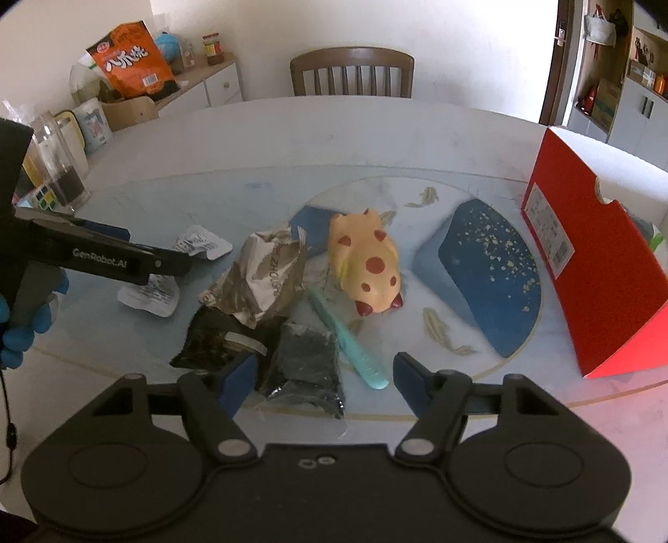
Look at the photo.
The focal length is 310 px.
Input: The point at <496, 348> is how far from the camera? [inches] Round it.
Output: I'd say 8 in.
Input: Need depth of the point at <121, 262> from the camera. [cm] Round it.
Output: I'd say 17 cm.
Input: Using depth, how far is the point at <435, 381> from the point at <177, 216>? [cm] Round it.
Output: Roughly 33 cm.
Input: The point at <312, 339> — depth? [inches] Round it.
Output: Close to 7 in.
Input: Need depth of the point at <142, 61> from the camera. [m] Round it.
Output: 0.53 m from the camera.
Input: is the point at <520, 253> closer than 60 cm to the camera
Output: Yes.
